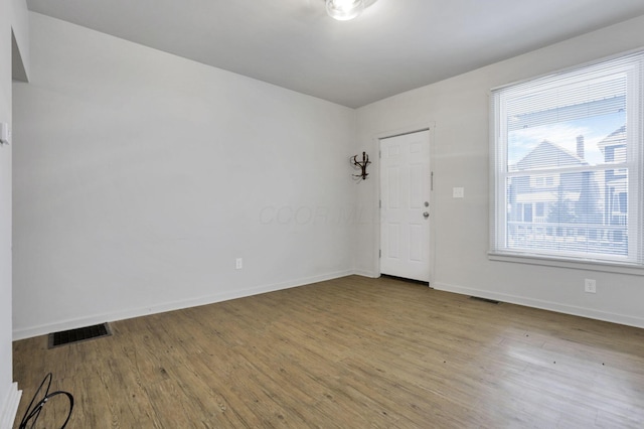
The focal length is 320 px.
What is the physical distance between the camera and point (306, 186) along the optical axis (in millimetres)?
4422

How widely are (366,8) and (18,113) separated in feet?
9.29

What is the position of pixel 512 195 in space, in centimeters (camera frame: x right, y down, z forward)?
(206, -20, 346)

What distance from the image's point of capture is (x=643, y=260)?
8.73 ft

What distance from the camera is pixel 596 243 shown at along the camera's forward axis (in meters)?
2.92

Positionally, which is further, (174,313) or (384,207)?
(384,207)

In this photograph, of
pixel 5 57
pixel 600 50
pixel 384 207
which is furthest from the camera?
pixel 384 207

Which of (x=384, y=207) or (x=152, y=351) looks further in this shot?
(x=384, y=207)

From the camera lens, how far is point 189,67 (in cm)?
334

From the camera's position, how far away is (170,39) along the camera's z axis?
9.69 ft

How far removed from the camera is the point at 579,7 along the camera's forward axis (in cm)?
249

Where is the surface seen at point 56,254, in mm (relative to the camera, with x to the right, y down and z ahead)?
(-2198, 329, 2652)

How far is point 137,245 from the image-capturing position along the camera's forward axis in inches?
119

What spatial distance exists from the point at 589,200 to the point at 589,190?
92 millimetres

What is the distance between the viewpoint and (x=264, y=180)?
395cm

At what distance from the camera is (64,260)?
106 inches

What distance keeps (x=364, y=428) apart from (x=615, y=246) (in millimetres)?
2817

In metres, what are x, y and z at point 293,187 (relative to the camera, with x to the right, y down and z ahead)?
(-0.38, -0.36, 4.26)

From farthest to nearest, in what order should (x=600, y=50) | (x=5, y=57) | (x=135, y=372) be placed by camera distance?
(x=600, y=50) → (x=135, y=372) → (x=5, y=57)

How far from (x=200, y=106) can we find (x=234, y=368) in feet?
8.67

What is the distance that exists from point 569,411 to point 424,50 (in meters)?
3.07

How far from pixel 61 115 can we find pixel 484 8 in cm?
354
